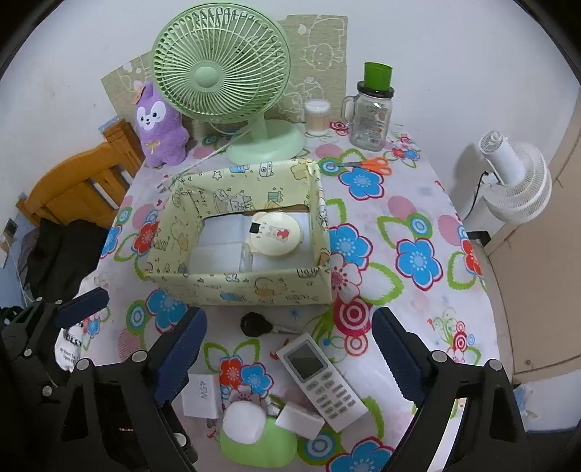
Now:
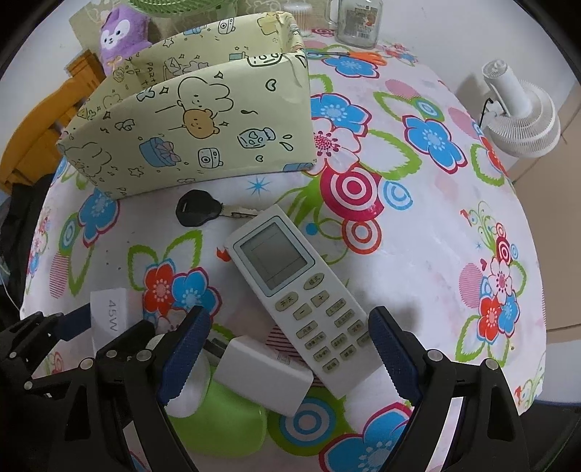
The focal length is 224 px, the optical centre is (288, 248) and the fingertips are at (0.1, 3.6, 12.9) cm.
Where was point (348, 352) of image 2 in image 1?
[342, 409]
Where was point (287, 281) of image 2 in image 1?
[312, 375]
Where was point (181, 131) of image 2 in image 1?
[251, 293]
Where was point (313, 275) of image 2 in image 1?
[326, 373]
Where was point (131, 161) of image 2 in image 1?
[210, 296]
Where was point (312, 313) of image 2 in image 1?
[325, 391]
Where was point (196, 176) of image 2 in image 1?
[253, 305]
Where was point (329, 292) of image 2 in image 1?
[334, 381]
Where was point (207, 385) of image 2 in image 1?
[265, 426]
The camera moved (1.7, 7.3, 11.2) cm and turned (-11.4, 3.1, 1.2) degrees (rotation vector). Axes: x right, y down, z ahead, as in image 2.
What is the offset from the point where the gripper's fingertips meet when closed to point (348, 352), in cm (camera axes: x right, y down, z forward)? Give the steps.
In image 1: (342, 409)
Lens distortion: too large to triangulate
Estimated depth ≈ 11.0 cm
Right of the camera ≈ 3.3 cm
Down from the camera ≈ 5.7 cm
Offset = (right, down, depth) - fingertips = (3.3, 5.7, 11.0) - (0.1, 3.6, 12.9) = (3.2, 2.1, -1.9) cm
If I closed now, would that point be between the fingertips? maybe
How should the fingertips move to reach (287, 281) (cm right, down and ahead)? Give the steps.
In image 1: (312, 375)
Lens distortion: too large to triangulate
Estimated depth ≈ 12.6 cm
Right of the camera = (x - centre x) × depth / focal length = (287 - 288) × 12.6 / 224 = -0.1 cm
Down from the camera = (y - centre y) × depth / focal length = (281 - 248) × 12.6 / 224 = 1.9 cm
Offset = (right, down, depth) - fingertips = (-0.1, 1.9, 12.6) - (0.1, 3.6, 12.9) = (-0.2, -1.7, -0.3) cm
If I closed now, would that point be between the fingertips? no
